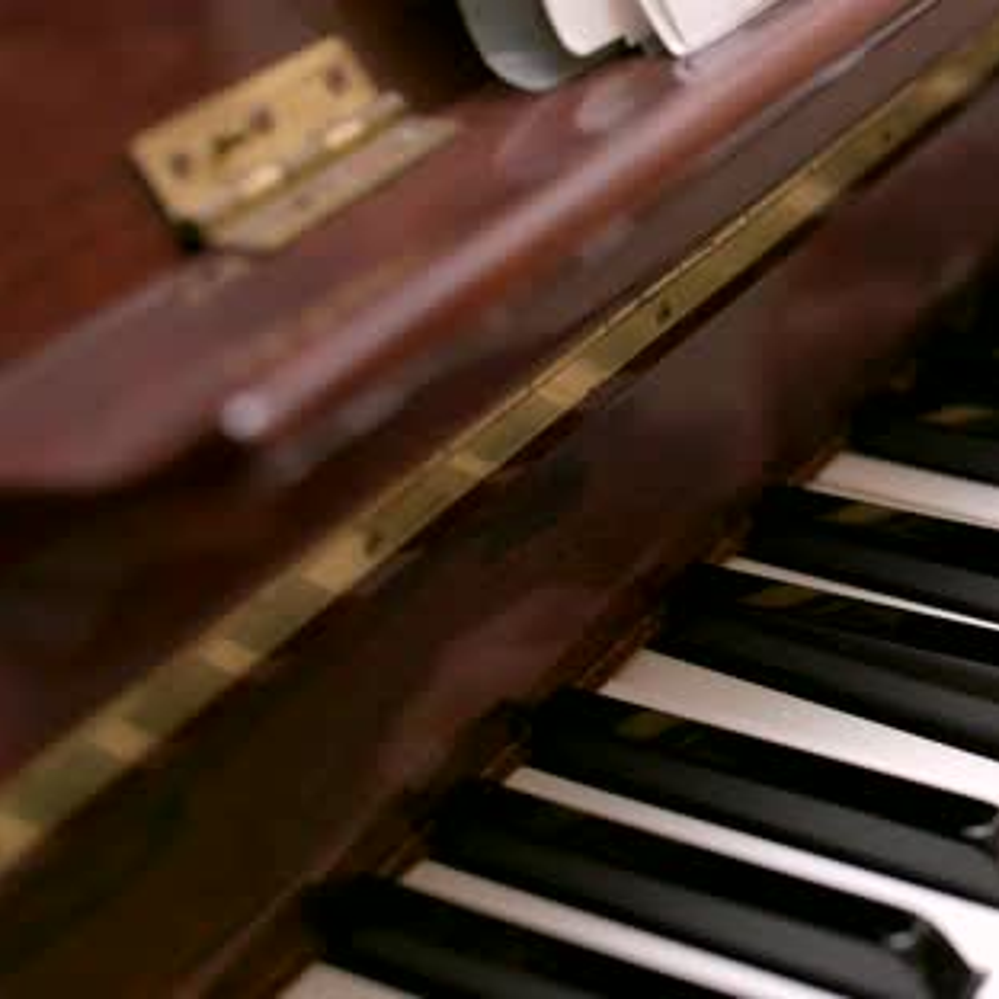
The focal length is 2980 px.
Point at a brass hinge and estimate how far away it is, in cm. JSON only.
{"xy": [280, 148], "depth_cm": 45.3}
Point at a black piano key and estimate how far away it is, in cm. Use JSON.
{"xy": [792, 802], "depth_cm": 48.8}
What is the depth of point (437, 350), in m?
0.415
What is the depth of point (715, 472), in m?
0.546
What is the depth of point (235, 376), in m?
0.401
